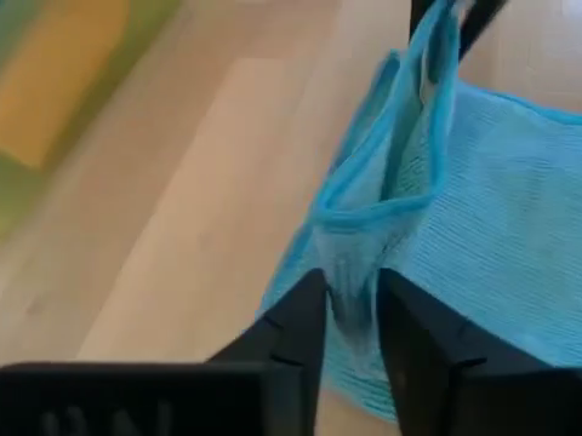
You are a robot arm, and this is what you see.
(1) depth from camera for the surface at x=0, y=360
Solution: 163 mm
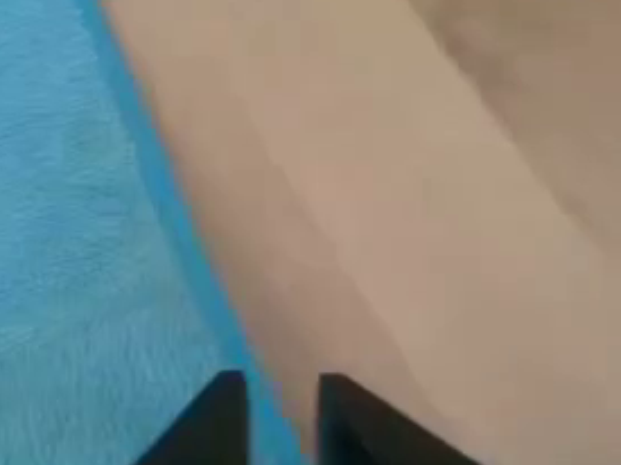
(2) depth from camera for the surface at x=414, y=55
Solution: 175 mm
